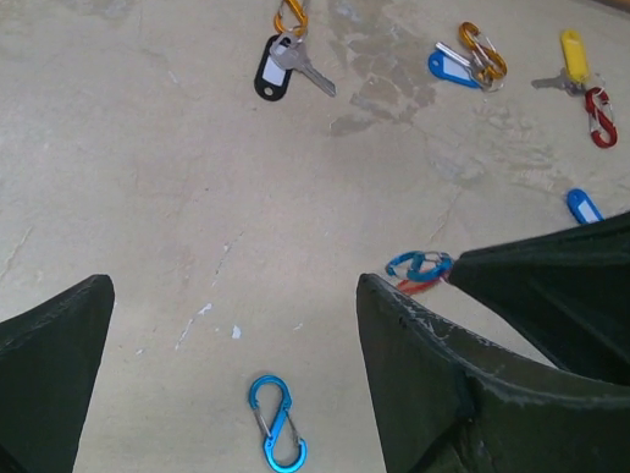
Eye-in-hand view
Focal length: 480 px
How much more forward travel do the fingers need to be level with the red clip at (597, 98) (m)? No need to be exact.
It's 0.24 m.
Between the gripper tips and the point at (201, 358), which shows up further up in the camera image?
The gripper tips are further up in the camera image.
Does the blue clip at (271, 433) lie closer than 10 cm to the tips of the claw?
No
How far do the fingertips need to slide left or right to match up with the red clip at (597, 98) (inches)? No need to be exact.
Best guess: 11 in to the right.
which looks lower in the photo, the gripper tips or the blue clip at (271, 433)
In the photo, the blue clip at (271, 433) appears lower than the gripper tips.
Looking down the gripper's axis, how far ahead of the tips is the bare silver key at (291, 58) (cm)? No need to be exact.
Looks like 20 cm.
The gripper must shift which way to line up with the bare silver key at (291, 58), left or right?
It's right for the bare silver key at (291, 58).
